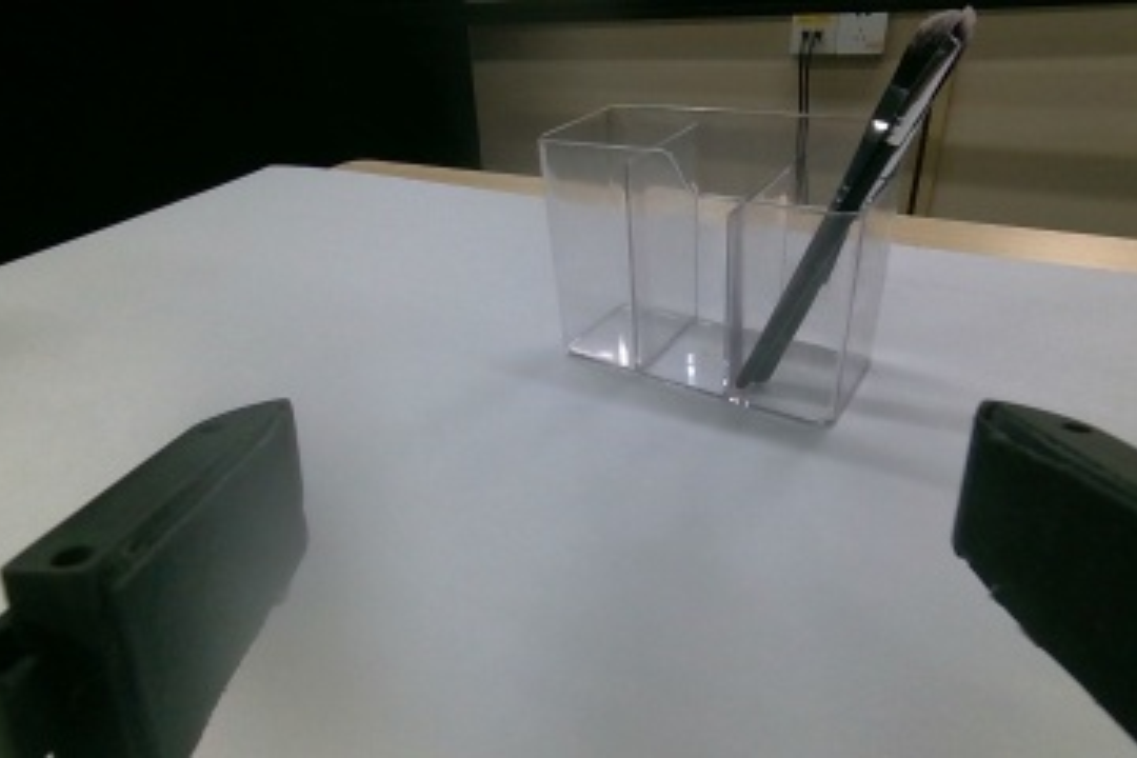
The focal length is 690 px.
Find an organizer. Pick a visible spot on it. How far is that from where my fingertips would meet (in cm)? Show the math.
Where the fingertips would meet: pixel (621, 430), depth: about 11.2 cm
Organizer: pixel (693, 191), depth: about 24.0 cm
Forward = object depth - fingertip depth = 24.0 - 11.2 = 12.8 cm
Right of the fingertips: about 3.6 cm
Down from the fingertips: about -7.4 cm
Distance = sqrt(forward^2 + right^2 + down^2) = sqrt(12.8^2 + 3.6^2 + (-7.4)^2) = 15.2 cm
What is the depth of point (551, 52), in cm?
159.5
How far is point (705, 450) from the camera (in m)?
0.255
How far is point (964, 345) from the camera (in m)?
0.297
